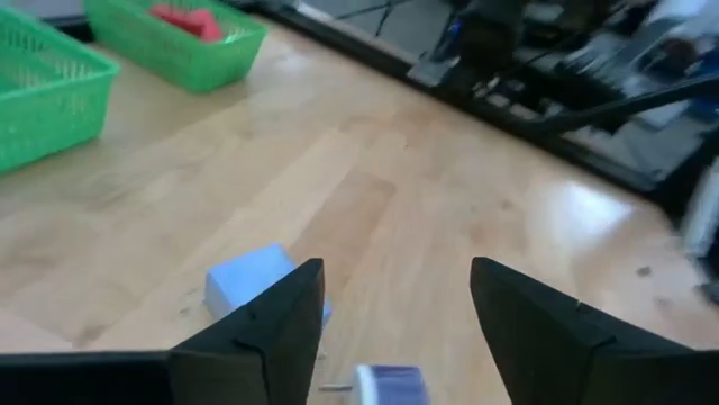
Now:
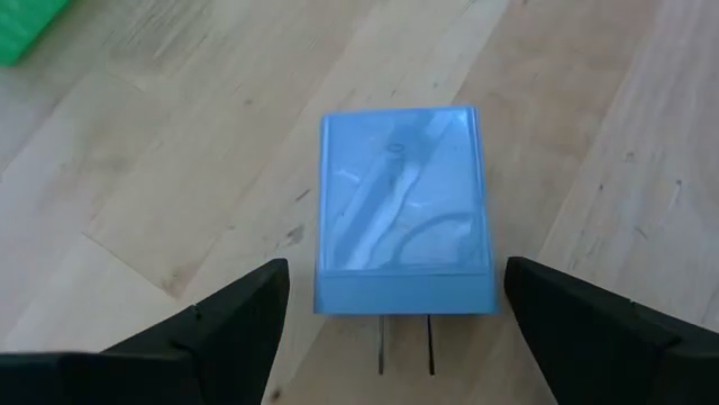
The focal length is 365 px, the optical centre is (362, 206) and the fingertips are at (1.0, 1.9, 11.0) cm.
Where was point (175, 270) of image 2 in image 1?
[86, 330]
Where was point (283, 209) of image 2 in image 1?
[176, 299]
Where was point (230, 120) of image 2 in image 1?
[146, 248]
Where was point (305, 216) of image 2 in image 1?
[192, 303]
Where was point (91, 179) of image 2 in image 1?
[20, 268]
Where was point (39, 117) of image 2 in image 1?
out of view
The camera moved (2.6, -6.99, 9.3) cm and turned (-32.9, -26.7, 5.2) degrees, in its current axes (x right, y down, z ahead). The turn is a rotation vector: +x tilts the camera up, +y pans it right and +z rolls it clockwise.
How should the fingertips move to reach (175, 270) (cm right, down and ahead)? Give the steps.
Match in image 1: (86, 330)
Lens distortion: small
With the camera's turn undone = (86, 330) rotated by (32.9, 26.7, -5.2) degrees = (302, 121)
Disparity in y = 121 - 270 = -149 px
Pixels from centre = 121 - 206 = -85 px
Depth = (focal length * move down - pixels from centre * move ahead) / disparity = (365 * (-6.99) - (-85) * 9.3) / (-149) = (-2551.35 - (-790.5)) / (-149) = -1760.85 / (-149) = 11.8 cm
Right of the camera = (x - centre x) * depth / focal length = (175 - 362) * 11.8 / 365 = -6.0 cm
Down from the camera = (y - centre y) * depth / focal length = (270 - 206) * 11.8 / 365 = 2.1 cm
Offset = (right, down, depth) - fingertips = (-6.0, 2.1, 11.8) - (1.0, 1.9, 11.0) = (-7.0, 0.2, 0.8) cm
Between the fingers? no
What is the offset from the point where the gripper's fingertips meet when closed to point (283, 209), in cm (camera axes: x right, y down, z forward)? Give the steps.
Match in image 1: (176, 299)
Lens distortion: small
With the camera's turn undone = (176, 299) rotated by (32.9, 26.7, -5.2) degrees = (361, 89)
Disparity in y = 89 - 209 = -120 px
Pixels from centre = 89 - 206 = -117 px
Depth = (focal length * move down - pixels from centre * move ahead) / disparity = (365 * (-6.99) - (-117) * 9.3) / (-120) = (-2551.35 - (-1088.1)) / (-120) = -1463.25 / (-120) = 12.2 cm
Right of the camera = (x - centre x) * depth / focal length = (283 - 362) * 12.2 / 365 = -2.6 cm
Down from the camera = (y - centre y) * depth / focal length = (209 - 206) * 12.2 / 365 = 0.1 cm
Offset = (right, down, depth) - fingertips = (-2.6, 0.1, 12.2) - (1.0, 1.9, 11.0) = (-3.6, -1.8, 1.2) cm
Between the fingers? no
